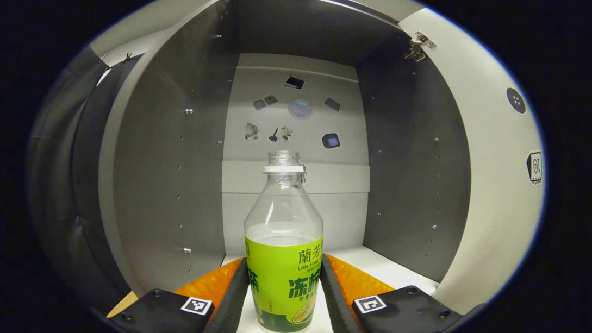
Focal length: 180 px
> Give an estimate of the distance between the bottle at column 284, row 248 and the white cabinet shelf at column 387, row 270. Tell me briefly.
approx 0.281 m
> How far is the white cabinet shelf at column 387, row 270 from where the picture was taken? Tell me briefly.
Looks like 0.235 m.
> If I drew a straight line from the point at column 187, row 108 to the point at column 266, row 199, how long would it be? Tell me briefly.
0.147 m
